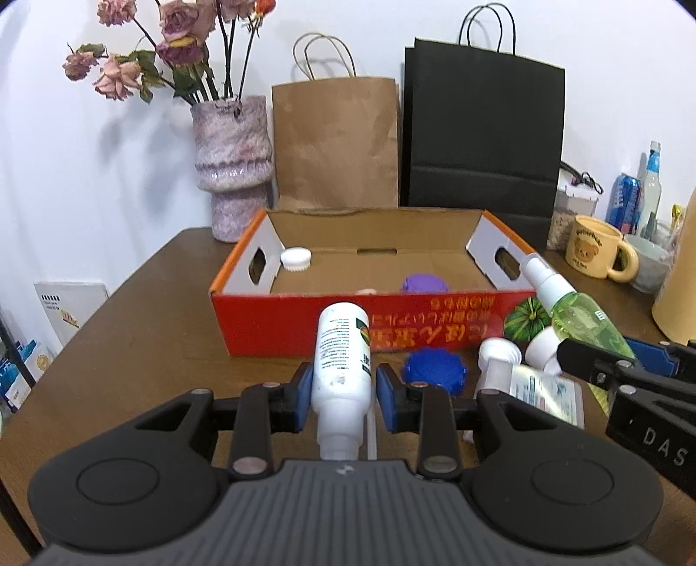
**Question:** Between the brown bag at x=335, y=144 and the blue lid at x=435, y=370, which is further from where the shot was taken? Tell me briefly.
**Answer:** The brown bag, I'd say.

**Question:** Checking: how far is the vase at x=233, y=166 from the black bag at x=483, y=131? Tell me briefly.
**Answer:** Straight line: 38.6 cm.

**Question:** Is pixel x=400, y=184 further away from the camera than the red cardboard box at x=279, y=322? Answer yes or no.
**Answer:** yes

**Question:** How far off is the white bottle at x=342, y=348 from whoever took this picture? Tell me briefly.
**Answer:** I'd estimate 15.1 cm.

